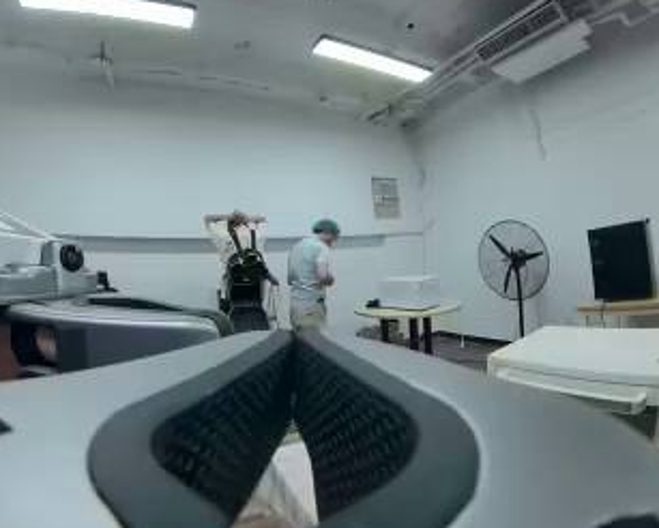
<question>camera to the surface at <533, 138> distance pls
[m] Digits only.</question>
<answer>3.01</answer>
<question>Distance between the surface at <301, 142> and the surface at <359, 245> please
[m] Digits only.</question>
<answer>1.44</answer>
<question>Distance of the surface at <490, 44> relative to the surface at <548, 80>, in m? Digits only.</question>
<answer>0.94</answer>
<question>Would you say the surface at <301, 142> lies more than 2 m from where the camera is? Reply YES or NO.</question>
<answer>YES</answer>
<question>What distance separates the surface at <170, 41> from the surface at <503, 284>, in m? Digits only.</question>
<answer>4.13</answer>
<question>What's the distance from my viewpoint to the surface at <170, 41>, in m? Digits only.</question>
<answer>2.42</answer>
